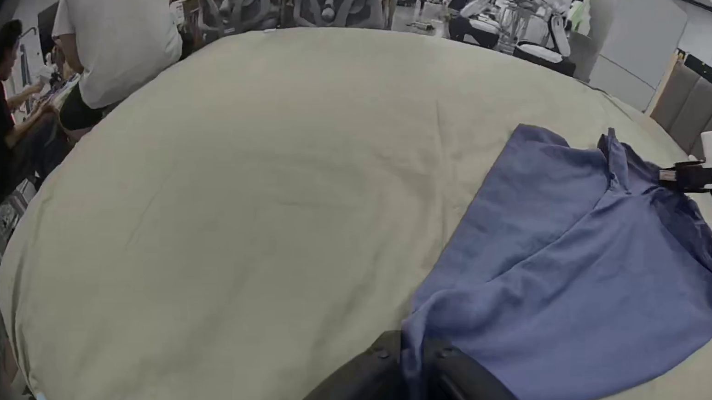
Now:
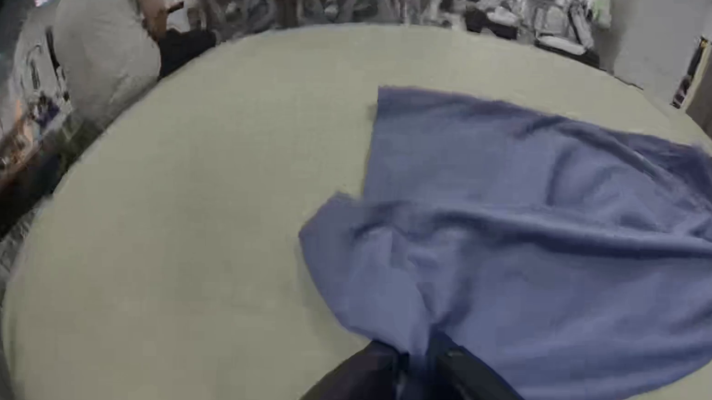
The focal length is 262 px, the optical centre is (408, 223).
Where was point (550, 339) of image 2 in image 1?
[520, 239]
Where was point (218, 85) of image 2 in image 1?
[236, 73]
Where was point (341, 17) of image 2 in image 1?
[336, 20]
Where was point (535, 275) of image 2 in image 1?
[507, 203]
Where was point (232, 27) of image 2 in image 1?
[224, 23]
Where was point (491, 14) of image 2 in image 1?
[474, 21]
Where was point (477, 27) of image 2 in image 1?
[459, 34]
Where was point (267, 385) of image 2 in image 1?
[329, 269]
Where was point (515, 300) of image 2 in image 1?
[495, 215]
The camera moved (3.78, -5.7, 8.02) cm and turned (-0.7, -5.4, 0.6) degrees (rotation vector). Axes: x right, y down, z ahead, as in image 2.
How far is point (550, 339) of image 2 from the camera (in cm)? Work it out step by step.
In image 1: (520, 239)
Lens distortion: too large to triangulate
Estimated depth ≈ 12.9 cm
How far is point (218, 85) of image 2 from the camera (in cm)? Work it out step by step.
In image 1: (236, 73)
Lens distortion: too large to triangulate
Estimated depth ≈ 38.4 cm
